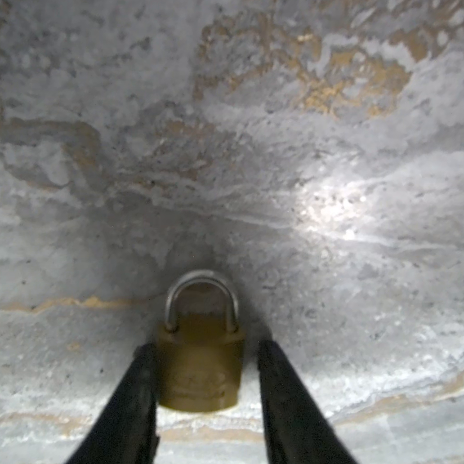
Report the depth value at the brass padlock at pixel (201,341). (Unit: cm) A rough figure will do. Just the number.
8
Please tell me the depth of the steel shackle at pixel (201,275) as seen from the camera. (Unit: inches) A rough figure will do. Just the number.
3
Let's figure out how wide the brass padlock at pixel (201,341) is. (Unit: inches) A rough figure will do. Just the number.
1
